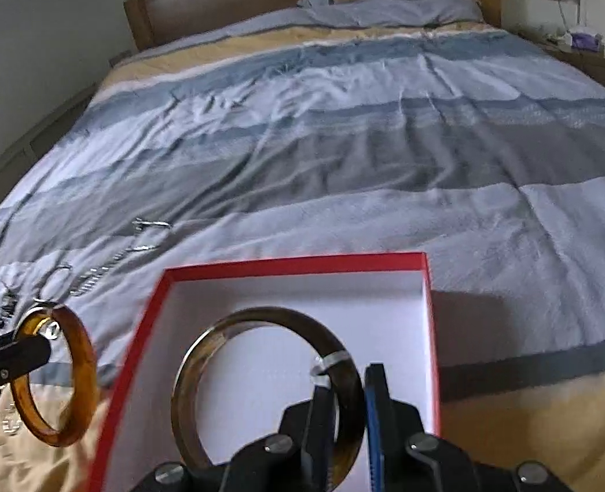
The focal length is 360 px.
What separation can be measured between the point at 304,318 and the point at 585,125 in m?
0.498

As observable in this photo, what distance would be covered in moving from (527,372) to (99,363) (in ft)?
1.105

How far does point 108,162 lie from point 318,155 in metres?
0.495

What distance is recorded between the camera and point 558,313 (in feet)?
0.643

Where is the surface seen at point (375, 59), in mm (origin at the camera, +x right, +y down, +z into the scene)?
(162, -461, 773)

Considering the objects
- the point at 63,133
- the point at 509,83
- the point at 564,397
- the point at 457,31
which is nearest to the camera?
the point at 564,397

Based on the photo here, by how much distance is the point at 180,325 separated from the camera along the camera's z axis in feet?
0.900

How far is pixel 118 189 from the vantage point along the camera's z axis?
1.724 feet

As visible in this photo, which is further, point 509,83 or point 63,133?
point 63,133

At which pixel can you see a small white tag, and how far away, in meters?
[330, 363], 0.114 meters

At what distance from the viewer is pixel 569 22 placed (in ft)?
3.808

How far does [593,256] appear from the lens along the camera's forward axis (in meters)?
0.215

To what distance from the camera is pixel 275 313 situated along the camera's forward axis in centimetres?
13.1

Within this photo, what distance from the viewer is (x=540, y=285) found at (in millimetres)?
216

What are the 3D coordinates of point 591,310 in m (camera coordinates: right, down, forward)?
(0.202, 0.041, 0.186)

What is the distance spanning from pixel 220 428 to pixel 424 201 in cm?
25.2

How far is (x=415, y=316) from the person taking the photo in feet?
0.752

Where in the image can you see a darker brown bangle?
(193, 372)

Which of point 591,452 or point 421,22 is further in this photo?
point 421,22
